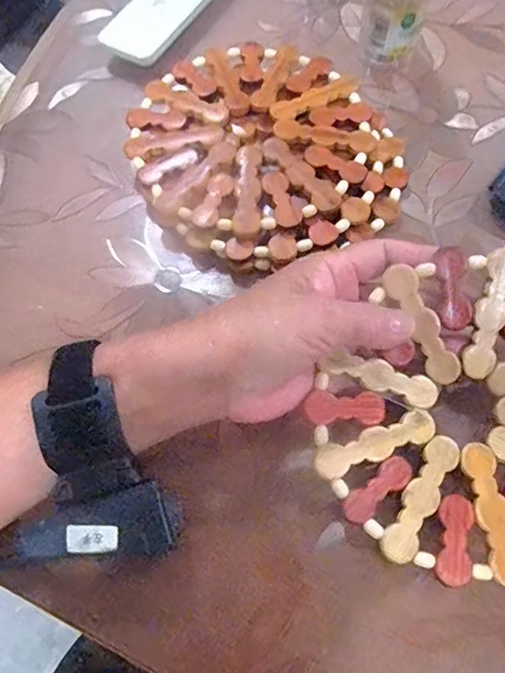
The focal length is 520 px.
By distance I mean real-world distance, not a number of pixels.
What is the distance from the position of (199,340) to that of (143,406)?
0.137 feet

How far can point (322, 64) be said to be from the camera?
0.373 metres

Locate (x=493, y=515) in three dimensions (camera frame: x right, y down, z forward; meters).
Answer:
(0.118, 0.087, 0.256)

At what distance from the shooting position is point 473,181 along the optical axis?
350 mm

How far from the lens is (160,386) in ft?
0.787

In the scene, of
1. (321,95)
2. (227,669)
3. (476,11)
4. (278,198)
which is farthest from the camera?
(476,11)

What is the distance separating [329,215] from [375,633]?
230 mm

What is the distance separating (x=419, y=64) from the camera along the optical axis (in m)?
0.393

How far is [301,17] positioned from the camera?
0.429 m

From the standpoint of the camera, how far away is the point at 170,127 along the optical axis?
0.356m

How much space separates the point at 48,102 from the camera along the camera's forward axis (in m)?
0.395

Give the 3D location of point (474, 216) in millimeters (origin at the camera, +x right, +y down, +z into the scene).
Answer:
(144, -77, 338)

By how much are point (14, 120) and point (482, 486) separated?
15.67 inches

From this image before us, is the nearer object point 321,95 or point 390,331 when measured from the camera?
point 390,331

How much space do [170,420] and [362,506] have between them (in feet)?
0.337

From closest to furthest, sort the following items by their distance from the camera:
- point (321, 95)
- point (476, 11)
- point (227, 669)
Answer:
point (227, 669)
point (321, 95)
point (476, 11)

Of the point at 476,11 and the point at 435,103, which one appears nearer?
the point at 435,103

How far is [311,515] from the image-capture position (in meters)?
0.271

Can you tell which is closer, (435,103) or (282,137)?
(282,137)

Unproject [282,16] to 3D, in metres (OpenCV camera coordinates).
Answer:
(0.025, -0.264, 0.432)

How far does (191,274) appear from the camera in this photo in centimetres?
33.2

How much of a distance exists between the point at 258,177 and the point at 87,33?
218 mm

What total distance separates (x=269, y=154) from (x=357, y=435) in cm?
19.0
